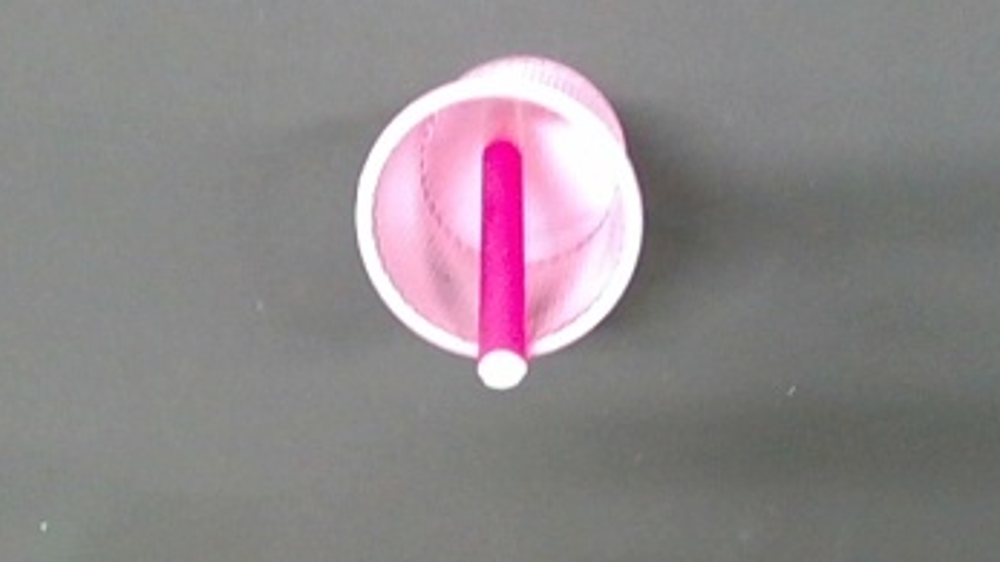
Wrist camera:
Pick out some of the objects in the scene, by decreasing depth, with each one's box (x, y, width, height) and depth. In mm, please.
1. pink cup: [357, 58, 286, 331], 375 mm
2. pink marker: [478, 138, 52, 251], 359 mm

